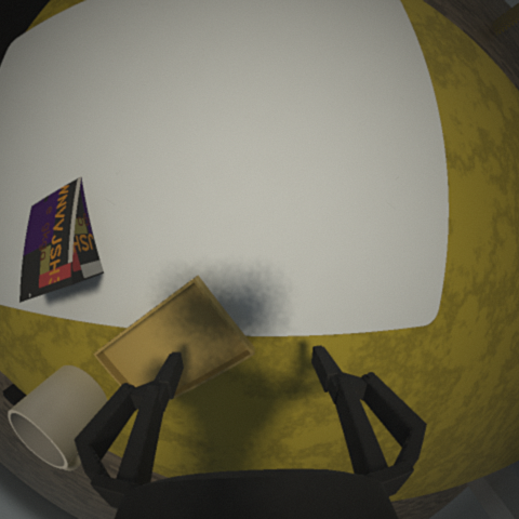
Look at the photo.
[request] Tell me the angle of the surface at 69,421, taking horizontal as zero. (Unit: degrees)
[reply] 90
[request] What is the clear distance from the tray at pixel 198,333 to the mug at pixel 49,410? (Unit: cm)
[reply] 3.7
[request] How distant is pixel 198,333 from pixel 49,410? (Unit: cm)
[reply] 14.5
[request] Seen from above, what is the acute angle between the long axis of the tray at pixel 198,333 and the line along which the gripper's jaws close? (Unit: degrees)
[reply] 33
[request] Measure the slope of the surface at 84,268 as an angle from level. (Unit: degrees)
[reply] 90
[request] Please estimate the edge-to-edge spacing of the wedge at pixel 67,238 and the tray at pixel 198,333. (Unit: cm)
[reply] 4.6
